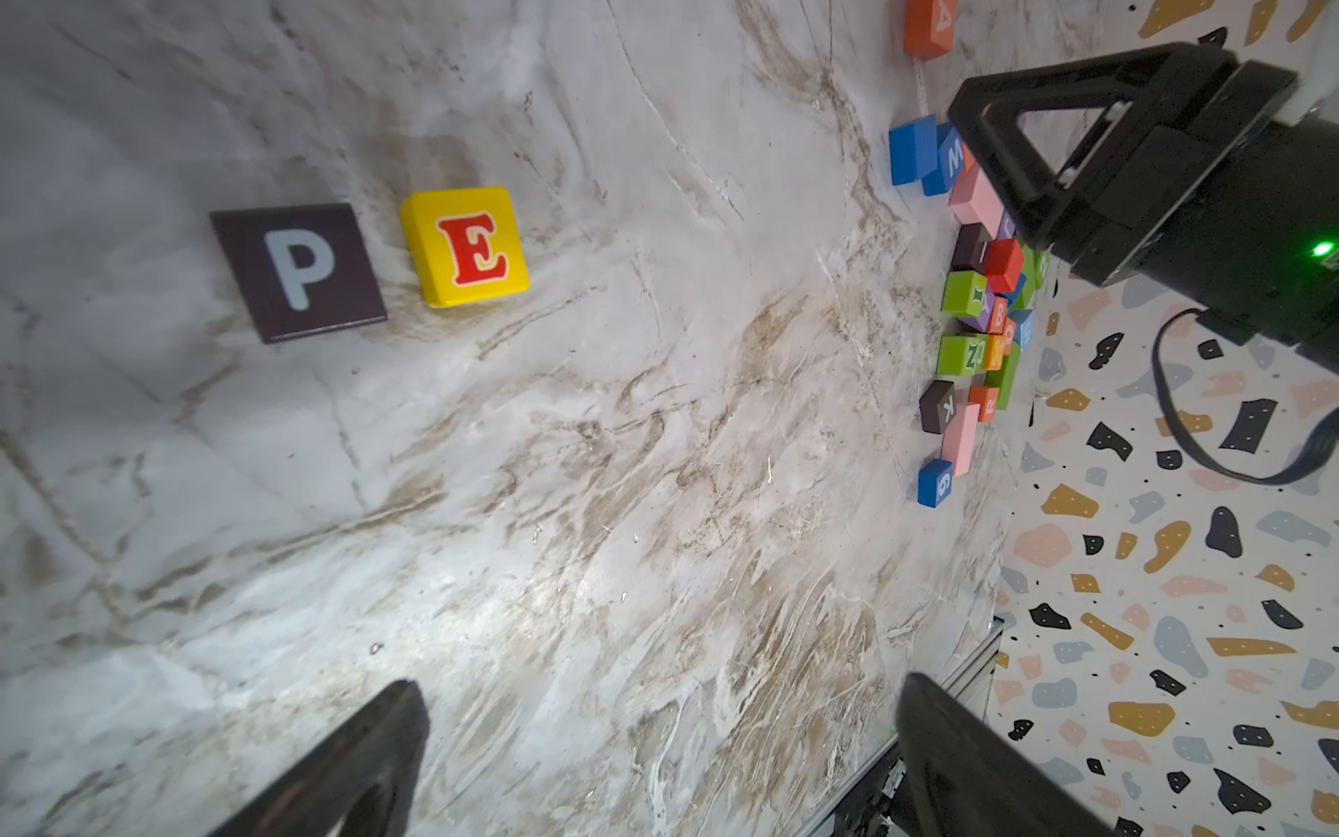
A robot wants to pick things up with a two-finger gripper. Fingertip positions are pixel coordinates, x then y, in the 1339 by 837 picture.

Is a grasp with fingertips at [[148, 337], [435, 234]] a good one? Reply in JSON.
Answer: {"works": false, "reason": "blocked"}

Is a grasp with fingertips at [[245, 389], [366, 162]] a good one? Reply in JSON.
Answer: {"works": false, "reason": "blocked"}

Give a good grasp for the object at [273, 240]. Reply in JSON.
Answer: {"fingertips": [[264, 124], [344, 399]]}

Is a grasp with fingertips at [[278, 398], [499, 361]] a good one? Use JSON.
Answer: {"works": false, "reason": "misses"}

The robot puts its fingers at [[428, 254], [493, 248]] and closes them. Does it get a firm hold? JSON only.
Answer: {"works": false, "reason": "too_narrow"}

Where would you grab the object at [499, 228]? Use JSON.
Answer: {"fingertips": [[371, 264], [537, 240]]}

